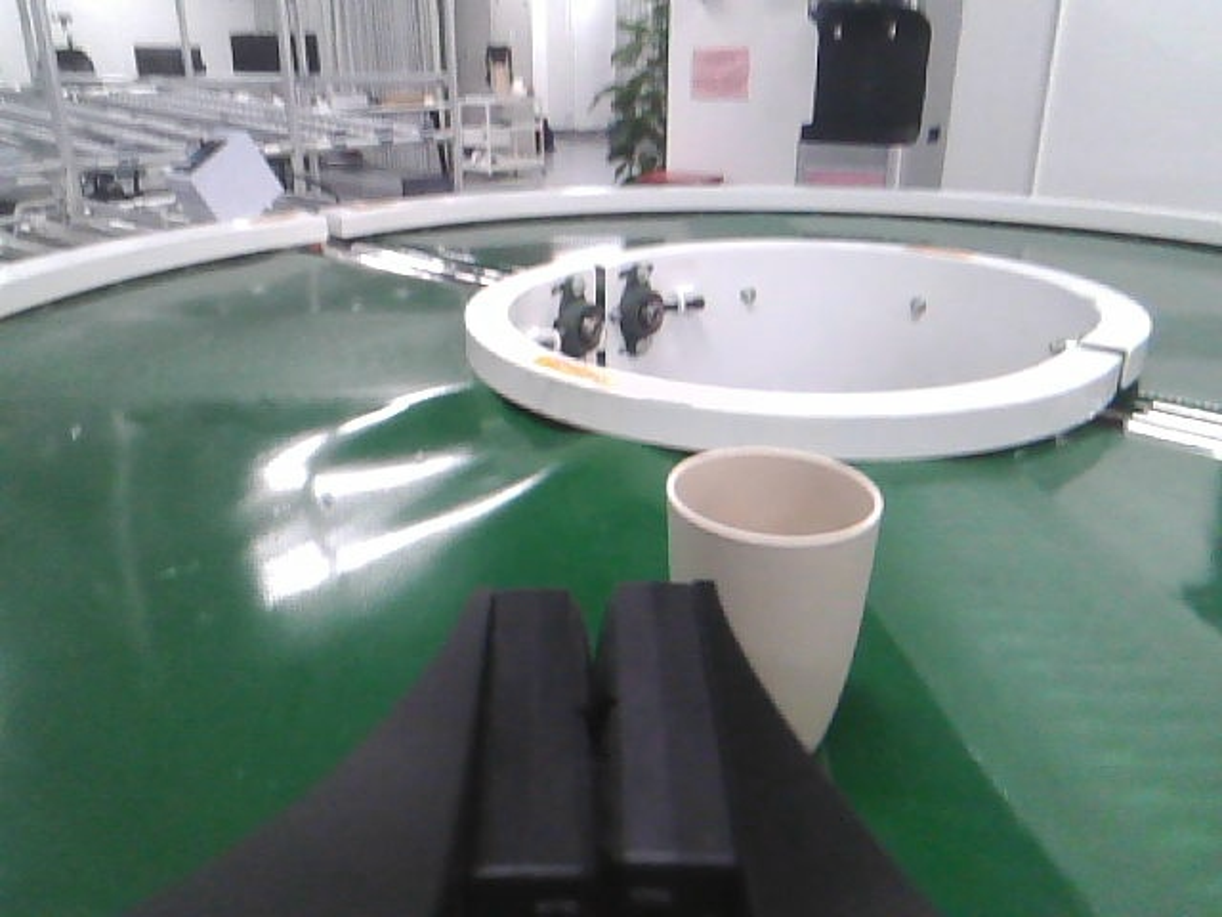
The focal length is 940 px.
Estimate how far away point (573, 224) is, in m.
1.482
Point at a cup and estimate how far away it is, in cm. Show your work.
Pixel: (732, 533)
Edge pixels: (672, 573), (863, 611)
Apparent size = sqrt((863 - 672)^2 + (611 - 573)^2) = 195 px
Physical size ≈ 6.9 cm
Depth = focal length * physical size / apparent size = 940 * 6.9 / 195 = 33.3 cm
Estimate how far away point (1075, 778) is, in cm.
34.8
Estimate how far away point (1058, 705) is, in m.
0.386
